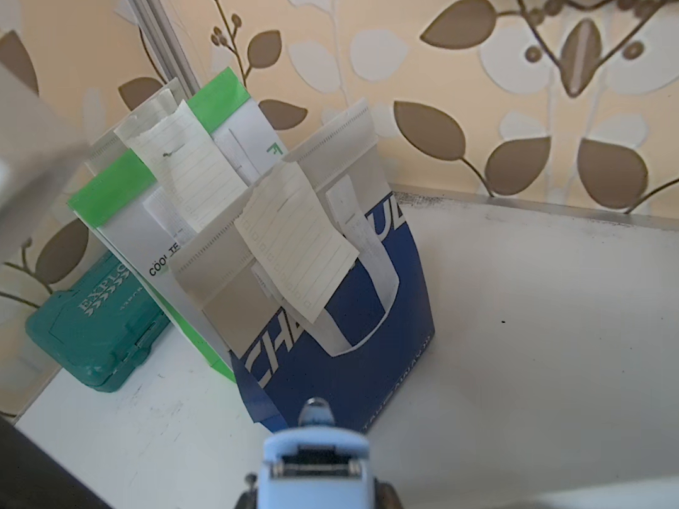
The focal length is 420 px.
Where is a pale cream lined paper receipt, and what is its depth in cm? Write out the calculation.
Location: (296, 242)
Endpoints: (258, 183), (332, 293)
Size in the image = sqrt((332 - 258)**2 + (293 - 183)**2) = 133 px
True size ~ 10.1 cm
Depth = focal length * true size / size in the image = 420 * 10.1 / 133 = 31.9 cm
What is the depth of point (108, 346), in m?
0.54
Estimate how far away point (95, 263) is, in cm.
67.5
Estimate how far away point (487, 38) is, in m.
0.46
